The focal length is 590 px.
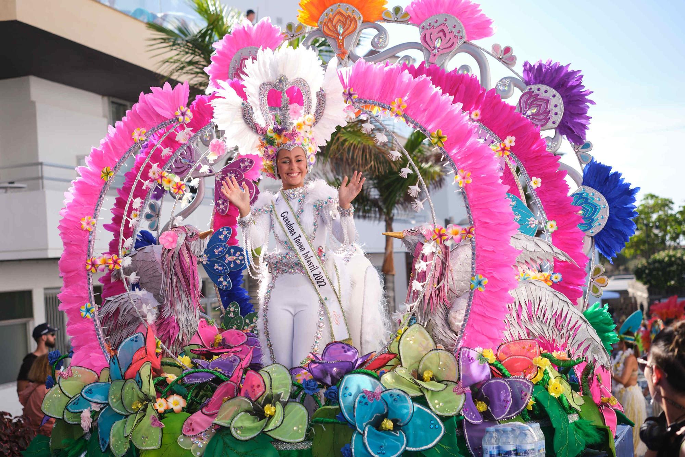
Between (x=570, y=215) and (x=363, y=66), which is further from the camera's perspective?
(x=570, y=215)

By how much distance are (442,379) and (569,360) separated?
0.97m

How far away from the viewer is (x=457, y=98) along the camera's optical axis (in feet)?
13.6

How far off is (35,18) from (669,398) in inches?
365

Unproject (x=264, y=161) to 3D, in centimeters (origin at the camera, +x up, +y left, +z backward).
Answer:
(44, 51, -389)

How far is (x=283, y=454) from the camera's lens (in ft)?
8.57

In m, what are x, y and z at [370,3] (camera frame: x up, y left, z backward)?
(1.67, -0.21, -4.38)

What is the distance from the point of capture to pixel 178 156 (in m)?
4.94

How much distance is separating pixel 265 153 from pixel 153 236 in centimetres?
170

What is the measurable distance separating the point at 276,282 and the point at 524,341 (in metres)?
1.54

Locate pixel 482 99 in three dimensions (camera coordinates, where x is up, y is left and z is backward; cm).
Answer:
(91, -100, -420)

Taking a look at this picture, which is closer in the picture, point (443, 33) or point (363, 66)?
point (363, 66)

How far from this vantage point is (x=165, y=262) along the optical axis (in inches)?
163

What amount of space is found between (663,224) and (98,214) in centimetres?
3176

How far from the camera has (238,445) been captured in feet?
8.46

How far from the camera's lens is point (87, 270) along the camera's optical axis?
12.6 feet

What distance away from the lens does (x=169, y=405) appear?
9.25 ft

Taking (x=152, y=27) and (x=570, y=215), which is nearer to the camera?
(x=570, y=215)

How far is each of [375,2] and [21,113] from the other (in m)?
7.69

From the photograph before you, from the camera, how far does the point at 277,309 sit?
3617 mm

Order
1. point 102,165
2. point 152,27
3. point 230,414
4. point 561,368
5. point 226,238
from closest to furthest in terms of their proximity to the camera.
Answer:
point 230,414, point 561,368, point 102,165, point 226,238, point 152,27

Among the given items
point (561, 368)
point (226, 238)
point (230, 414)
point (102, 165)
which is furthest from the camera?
point (226, 238)

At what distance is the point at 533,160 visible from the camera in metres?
4.32
